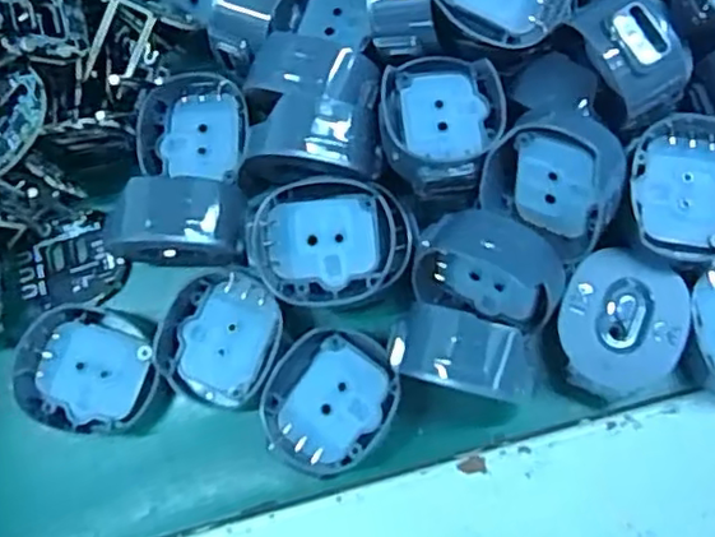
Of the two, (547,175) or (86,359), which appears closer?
(547,175)

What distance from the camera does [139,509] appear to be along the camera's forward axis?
6.49 inches

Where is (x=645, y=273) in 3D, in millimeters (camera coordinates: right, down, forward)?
(59, 1, 147)

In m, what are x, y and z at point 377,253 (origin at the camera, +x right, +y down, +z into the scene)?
(0.005, -0.004, 0.152)

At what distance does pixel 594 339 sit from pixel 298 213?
0.210ft

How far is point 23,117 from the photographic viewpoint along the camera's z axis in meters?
0.15

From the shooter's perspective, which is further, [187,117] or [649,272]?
[187,117]

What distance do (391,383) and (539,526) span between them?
0.04 meters

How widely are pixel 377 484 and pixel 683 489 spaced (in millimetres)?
63

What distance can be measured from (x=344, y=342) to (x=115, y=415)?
0.161ft

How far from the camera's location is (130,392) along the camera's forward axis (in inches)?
6.41

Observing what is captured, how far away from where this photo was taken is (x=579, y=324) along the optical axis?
0.482 ft

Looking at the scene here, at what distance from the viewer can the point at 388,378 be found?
0.16 meters

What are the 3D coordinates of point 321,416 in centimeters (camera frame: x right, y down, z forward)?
(-0.6, 2.9, 15.6)

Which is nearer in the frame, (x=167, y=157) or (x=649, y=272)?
(x=649, y=272)

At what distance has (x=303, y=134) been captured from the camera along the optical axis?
0.15m

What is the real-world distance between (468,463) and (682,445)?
4.4cm

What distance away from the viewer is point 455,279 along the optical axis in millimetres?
153

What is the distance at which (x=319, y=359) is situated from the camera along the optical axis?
0.16 meters

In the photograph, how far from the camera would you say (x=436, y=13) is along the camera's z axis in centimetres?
14.7

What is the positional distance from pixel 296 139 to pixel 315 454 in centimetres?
6.3
